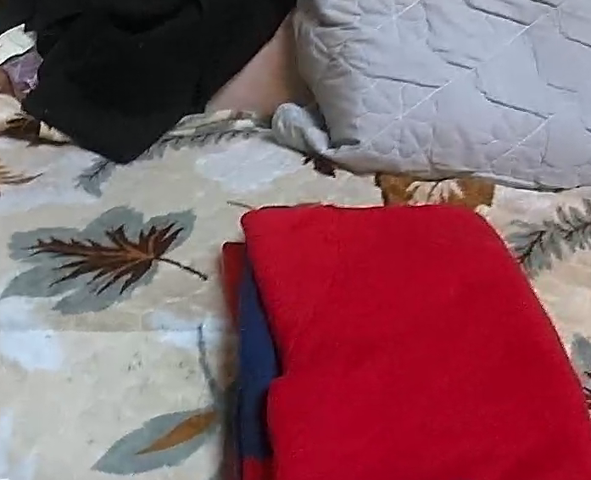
Input: How far off is pixel (287, 477) from pixel (175, 309)? Measure in inches. Just the number.
Output: 6.7
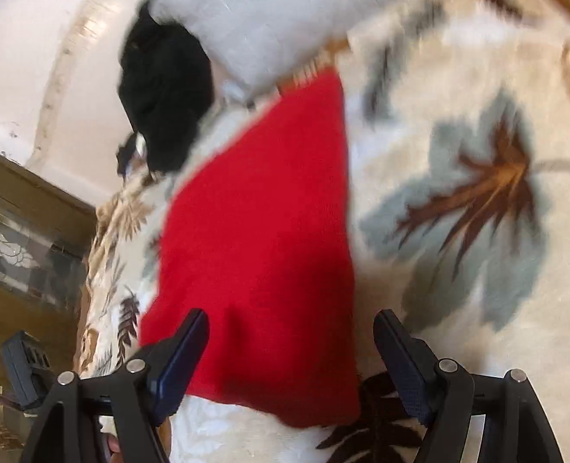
Input: How far off is pixel (494, 286) from pixel (466, 267)? Measure in inches. Just the number.
Output: 0.8
